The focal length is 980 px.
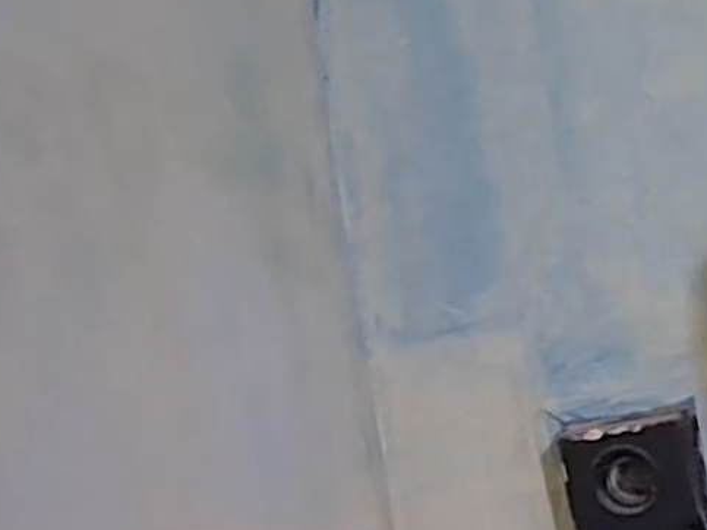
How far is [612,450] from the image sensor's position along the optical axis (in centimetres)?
55.5

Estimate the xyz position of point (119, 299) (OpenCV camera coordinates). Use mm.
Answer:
(-107, 17, 455)

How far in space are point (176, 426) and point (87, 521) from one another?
0.074m

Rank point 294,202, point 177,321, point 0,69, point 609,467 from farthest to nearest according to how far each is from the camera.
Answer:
point 294,202, point 609,467, point 177,321, point 0,69

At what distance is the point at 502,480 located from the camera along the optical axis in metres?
0.618

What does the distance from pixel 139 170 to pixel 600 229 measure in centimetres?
28.2

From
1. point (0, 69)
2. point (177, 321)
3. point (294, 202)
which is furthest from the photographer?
point (294, 202)

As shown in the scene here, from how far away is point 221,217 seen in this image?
1.798 ft

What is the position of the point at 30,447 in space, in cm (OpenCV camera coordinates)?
(-12.8, 7.3, 38.9)

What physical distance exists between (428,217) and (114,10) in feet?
0.807

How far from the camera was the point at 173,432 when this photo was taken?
1.525ft

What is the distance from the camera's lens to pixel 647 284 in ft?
1.929

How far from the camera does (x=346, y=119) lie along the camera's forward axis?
685 millimetres

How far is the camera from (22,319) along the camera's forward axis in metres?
0.402

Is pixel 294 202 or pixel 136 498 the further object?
pixel 294 202

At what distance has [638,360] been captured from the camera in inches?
23.06

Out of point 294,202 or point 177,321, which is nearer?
point 177,321

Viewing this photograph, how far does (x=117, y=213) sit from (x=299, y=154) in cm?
19.4

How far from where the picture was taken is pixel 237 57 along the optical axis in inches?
23.65

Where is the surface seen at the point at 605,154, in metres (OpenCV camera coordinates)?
(0.155, -0.067, 0.606)

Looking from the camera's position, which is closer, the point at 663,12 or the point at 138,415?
the point at 138,415

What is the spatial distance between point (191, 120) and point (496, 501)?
30.2cm

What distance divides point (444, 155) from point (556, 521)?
249 mm
